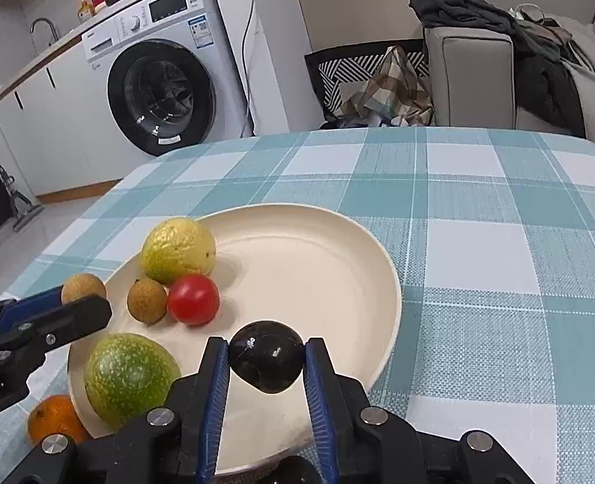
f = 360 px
3D distance between pixel column 354, row 123 and pixel column 305, row 255 - 1.40m
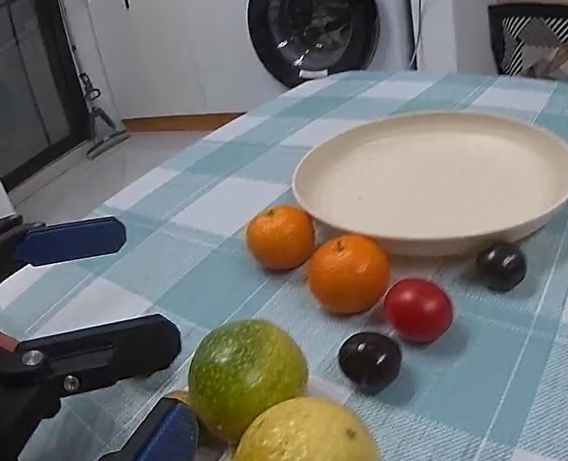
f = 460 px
3D distance between pixel column 43, row 423 and pixel column 137, row 143 - 2.28m
